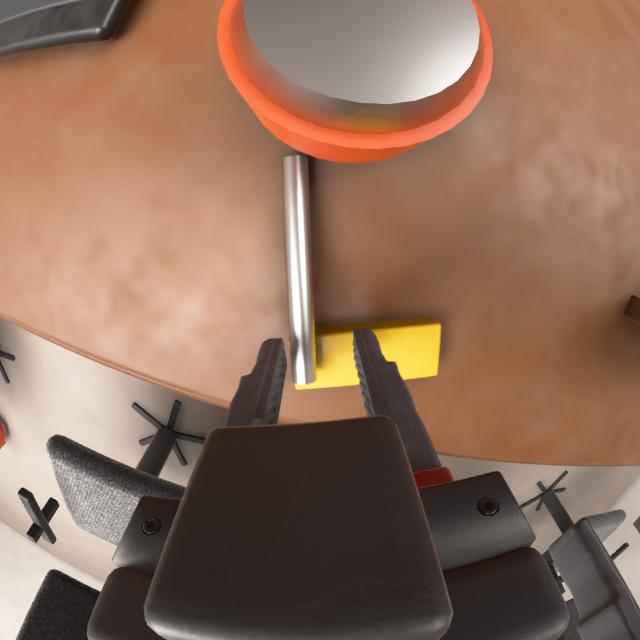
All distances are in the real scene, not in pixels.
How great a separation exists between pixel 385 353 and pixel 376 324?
0.058 feet

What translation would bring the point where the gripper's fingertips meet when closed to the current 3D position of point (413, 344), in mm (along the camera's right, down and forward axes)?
(55, 0, 15)

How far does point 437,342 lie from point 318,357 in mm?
71

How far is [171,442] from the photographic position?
1.105 m

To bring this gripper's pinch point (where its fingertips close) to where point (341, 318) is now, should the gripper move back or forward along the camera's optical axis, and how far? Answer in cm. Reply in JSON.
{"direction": "forward", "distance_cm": 2.4}

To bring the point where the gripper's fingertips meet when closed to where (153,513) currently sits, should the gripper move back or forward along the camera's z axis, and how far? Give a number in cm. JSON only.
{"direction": "back", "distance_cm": 11.4}

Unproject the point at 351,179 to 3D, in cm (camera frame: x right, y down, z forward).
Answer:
(1.7, -7.6, 16.3)

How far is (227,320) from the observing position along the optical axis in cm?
19.1

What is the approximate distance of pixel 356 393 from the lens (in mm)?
211

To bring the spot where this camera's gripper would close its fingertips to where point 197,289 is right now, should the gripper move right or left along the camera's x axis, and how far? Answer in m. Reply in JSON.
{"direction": "left", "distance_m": 0.073}

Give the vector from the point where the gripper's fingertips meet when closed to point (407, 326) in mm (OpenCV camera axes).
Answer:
(51, -11, 12)

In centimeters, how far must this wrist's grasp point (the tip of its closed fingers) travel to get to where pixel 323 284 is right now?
3.9

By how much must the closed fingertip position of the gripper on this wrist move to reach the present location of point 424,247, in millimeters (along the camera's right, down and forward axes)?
(61, -57, 9)

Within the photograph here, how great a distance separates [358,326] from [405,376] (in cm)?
4.3

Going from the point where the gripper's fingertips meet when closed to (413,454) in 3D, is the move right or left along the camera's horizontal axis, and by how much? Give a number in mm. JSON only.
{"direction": "right", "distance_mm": 25}

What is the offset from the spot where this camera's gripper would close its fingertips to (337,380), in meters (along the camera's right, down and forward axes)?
(0.011, 0.022, 0.023)

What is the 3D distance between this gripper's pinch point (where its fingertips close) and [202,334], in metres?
0.079

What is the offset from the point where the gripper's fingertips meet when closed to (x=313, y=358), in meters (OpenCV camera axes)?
(-0.003, 0.006, 0.004)

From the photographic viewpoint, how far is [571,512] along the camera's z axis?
62.47 inches

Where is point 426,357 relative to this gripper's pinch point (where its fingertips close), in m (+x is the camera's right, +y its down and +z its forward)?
(0.065, 0.008, 0.018)
